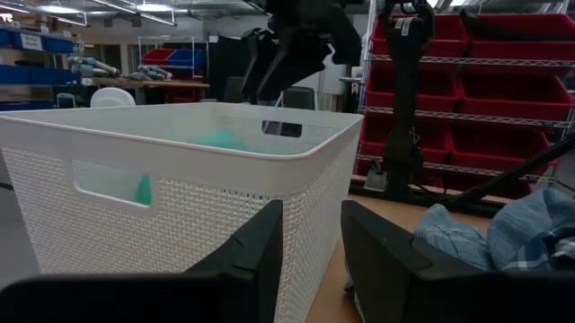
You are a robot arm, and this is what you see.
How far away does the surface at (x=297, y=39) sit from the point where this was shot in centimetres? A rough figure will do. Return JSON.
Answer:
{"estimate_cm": 30}
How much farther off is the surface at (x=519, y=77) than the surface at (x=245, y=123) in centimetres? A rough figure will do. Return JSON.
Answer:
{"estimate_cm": 134}
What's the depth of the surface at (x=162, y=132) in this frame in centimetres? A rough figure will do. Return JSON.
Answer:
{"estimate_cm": 45}
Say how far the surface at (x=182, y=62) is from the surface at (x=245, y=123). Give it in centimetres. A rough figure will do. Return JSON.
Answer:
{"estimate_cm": 406}
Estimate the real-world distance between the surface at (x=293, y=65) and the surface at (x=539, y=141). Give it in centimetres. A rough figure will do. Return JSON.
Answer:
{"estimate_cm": 219}
